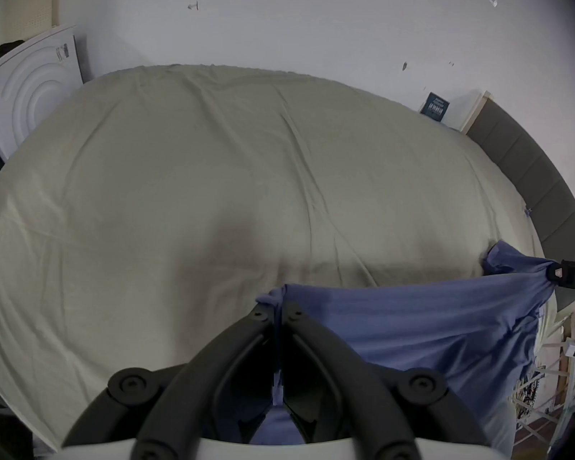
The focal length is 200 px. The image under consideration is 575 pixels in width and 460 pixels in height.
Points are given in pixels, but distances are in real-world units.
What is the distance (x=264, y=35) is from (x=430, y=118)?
0.980 meters

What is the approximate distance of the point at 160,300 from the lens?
0.174 metres

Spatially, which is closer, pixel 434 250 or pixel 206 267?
pixel 206 267

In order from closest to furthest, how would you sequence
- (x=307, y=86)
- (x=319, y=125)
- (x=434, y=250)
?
1. (x=434, y=250)
2. (x=319, y=125)
3. (x=307, y=86)

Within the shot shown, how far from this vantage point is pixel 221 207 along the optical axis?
0.246 m

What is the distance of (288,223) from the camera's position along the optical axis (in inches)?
10.01

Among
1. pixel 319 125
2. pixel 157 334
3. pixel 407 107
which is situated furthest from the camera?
pixel 407 107

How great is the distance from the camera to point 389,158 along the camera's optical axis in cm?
40.0

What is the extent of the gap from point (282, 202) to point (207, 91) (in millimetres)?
403

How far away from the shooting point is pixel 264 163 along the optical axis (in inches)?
11.87

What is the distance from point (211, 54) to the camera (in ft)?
1.985

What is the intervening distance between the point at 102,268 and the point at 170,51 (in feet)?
3.152

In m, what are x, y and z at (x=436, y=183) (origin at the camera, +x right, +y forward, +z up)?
(0.362, 0.400, 0.102)

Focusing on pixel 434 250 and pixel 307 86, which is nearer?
pixel 434 250

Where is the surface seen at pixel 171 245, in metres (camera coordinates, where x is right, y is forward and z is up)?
(-0.130, 0.206, -0.020)

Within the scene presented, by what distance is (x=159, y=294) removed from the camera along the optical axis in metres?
0.177

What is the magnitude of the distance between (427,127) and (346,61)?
1.477 ft

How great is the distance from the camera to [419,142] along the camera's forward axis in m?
0.509

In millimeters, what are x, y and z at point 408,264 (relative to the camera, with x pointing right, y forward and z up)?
(174, 260, -52)

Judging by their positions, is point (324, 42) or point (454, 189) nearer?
point (454, 189)

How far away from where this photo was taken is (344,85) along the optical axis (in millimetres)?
697

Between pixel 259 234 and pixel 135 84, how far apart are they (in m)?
0.667

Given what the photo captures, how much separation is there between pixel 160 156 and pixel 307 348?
33.2cm
